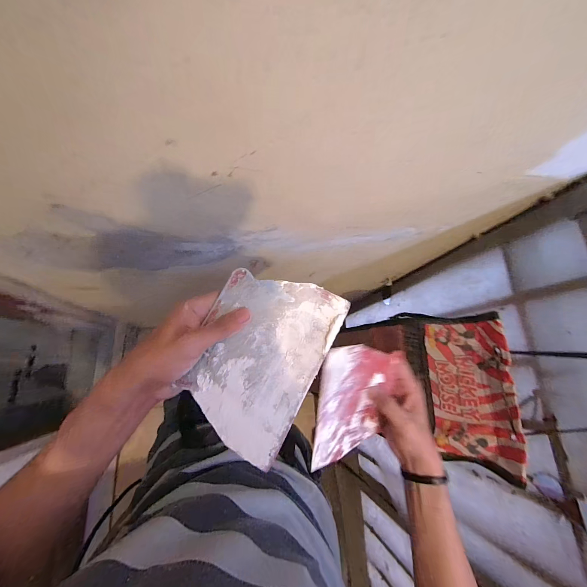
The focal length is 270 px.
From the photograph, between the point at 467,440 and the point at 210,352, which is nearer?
the point at 210,352

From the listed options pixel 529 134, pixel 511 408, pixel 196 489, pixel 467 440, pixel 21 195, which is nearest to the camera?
pixel 529 134

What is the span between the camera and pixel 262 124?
26.6cm

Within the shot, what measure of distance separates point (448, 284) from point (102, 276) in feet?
2.562

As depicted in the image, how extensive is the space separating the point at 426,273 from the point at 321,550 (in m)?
0.558

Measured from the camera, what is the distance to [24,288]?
2.265 ft

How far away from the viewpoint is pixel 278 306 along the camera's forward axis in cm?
28.6

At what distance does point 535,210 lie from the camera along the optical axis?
407 mm

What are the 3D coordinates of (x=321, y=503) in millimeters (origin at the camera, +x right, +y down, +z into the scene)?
(43, 318, 411)

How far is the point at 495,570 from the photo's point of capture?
45.2cm

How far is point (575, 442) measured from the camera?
356 mm

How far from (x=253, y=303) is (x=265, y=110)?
18.6 cm

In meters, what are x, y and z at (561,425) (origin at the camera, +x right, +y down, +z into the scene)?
(0.366, 0.181, 0.371)

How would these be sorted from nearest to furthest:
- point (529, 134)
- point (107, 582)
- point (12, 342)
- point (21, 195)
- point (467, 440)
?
1. point (107, 582)
2. point (529, 134)
3. point (467, 440)
4. point (21, 195)
5. point (12, 342)

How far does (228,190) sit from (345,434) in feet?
1.204

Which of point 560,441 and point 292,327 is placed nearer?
point 292,327

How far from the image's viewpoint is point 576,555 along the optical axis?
35.5 centimetres

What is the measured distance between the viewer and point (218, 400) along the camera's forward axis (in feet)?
0.866

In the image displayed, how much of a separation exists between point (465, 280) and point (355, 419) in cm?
35.3

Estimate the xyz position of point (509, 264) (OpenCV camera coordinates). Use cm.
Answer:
(35.2, -4.6, 44.2)

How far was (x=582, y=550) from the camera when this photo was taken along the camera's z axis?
348 mm

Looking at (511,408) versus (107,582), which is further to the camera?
(511,408)

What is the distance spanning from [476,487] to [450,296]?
354 millimetres
